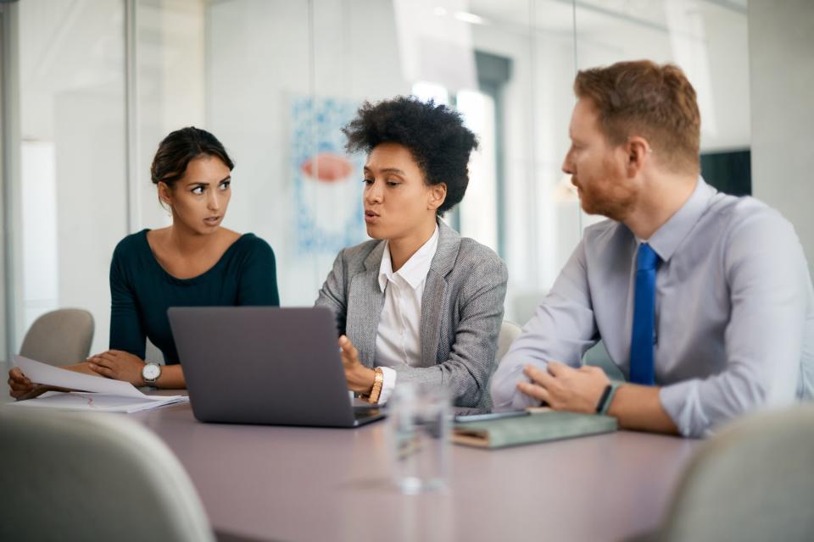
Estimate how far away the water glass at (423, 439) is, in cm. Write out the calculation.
Edge pixels: (420, 386), (414, 493)
Actual span ≈ 14.6 cm
Span in the image = sqrt((420 - 414)^2 + (493 - 386)^2) = 107 px
Focal length ≈ 850 px
Distance from the camera = focal length * actual span / span in the image = 850 * 14.6 / 107 = 116.0 cm
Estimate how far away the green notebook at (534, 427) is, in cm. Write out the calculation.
Edge pixels: (452, 439), (610, 417)
Actual span ≈ 26.3 cm
Span in the image = sqrt((610 - 452)^2 + (439 - 417)^2) = 160 px
Distance from the camera = focal length * actual span / span in the image = 850 * 26.3 / 160 = 139.7 cm
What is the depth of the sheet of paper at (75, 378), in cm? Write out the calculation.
Edge pixels: (13, 362), (154, 397)
Actual span ≈ 33.9 cm
Span in the image = sqrt((154 - 13)^2 + (397 - 362)^2) = 145 px
Distance from the camera = focal length * actual span / span in the image = 850 * 33.9 / 145 = 198.7 cm
